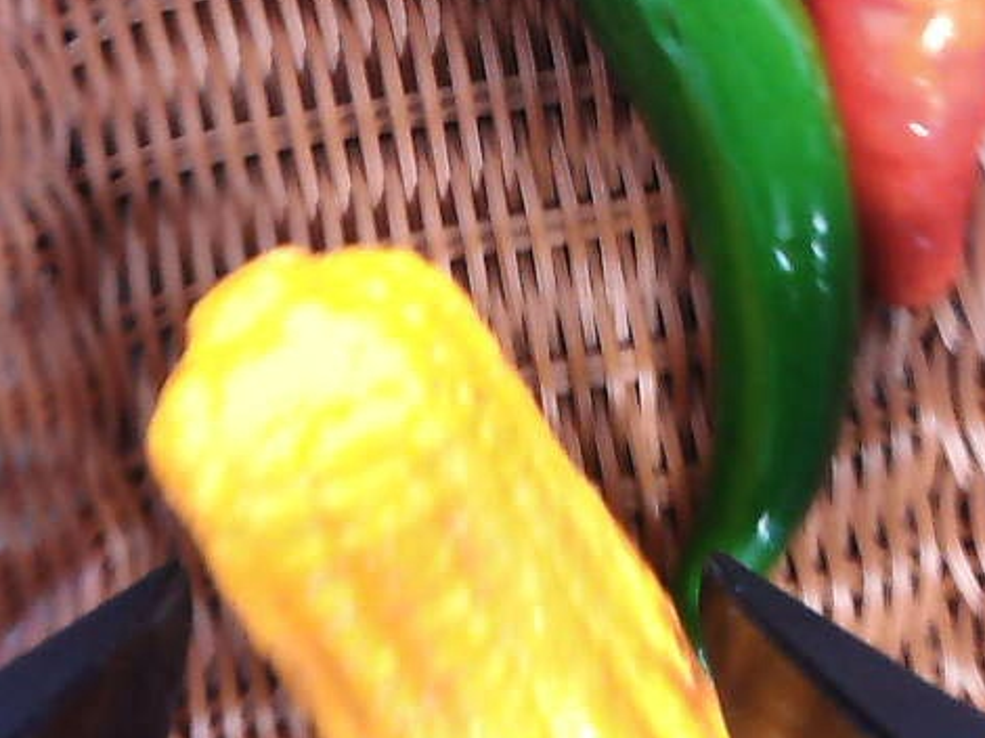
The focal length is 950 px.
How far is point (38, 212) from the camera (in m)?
0.144
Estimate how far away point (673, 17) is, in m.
0.127
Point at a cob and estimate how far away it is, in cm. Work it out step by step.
Position in the image: (434, 648)
Opposite edges: (296, 702), (600, 499)
Size in pixels = sqrt((600 - 296)**2 + (702 - 499)**2) = 366 px
Real size ~ 4.5 cm
Depth = focal length * real size / size in pixels = 950 * 4.5 / 366 = 11.7 cm
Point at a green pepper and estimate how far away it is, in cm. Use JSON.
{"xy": [728, 208], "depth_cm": 13.3}
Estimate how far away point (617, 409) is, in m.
0.156
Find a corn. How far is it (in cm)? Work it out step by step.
Position in the image: (445, 575)
Opposite edges: (296, 702), (600, 499)
Size in pixels = sqrt((600 - 296)**2 + (702 - 499)**2) = 366 px
Real size ~ 4.5 cm
Depth = focal length * real size / size in pixels = 950 * 4.5 / 366 = 11.7 cm
